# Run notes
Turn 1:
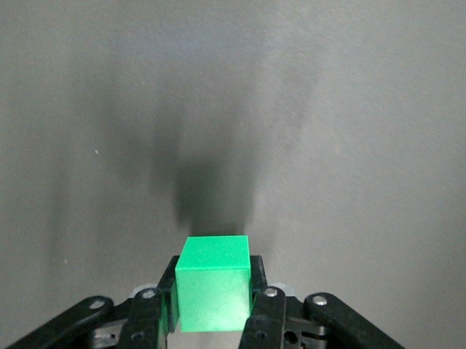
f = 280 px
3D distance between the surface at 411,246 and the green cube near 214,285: 0.131 m
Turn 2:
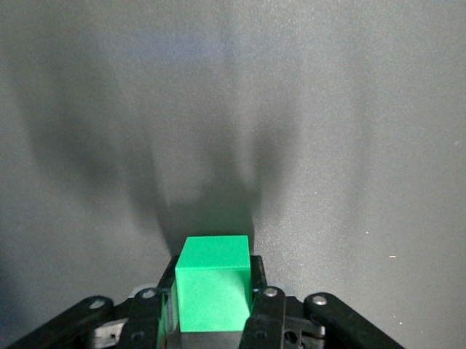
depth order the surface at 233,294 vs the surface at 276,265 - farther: The surface at 276,265
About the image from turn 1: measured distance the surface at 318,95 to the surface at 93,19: 0.125 m
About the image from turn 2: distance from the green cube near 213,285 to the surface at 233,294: 0.010 m
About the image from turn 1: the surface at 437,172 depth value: 0.168 m
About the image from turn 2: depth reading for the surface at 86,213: 0.159 m
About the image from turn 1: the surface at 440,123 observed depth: 0.161 m
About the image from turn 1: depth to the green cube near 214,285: 0.128 m
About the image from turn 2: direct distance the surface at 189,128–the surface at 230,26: 0.052 m
